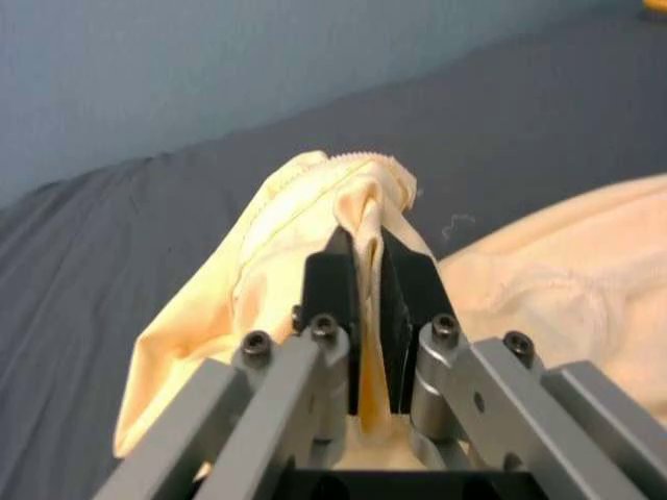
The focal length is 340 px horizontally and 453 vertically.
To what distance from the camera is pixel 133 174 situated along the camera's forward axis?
1.547ft

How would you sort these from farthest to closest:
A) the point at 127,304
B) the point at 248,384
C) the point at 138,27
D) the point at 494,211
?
the point at 138,27
the point at 127,304
the point at 494,211
the point at 248,384

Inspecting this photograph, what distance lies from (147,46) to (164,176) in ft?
0.495

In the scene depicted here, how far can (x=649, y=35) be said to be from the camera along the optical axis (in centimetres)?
36.3

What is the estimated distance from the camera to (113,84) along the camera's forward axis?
0.497m

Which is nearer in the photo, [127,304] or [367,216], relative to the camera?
[367,216]

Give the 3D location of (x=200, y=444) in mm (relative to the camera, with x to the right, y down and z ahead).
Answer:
(-26, 28, 67)

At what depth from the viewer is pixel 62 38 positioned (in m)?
0.462

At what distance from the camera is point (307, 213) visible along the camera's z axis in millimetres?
157

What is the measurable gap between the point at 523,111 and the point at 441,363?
31.3 centimetres

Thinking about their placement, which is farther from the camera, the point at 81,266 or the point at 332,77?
the point at 332,77

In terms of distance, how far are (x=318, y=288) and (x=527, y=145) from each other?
266 mm

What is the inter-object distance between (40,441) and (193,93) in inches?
15.18

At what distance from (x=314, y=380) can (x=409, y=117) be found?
1.099ft

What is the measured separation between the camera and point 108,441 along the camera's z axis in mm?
242

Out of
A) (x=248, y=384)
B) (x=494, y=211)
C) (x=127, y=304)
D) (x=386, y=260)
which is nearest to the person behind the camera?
(x=248, y=384)

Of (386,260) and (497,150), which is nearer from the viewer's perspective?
(386,260)

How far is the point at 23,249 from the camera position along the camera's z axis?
0.412 metres

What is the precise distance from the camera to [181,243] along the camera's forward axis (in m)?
0.350

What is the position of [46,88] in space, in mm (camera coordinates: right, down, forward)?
(-414, -181, 492)

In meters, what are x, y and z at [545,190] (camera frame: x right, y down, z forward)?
(0.162, -0.035, 0.253)

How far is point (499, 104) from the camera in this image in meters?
0.346

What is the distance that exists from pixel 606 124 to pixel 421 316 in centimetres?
29.9
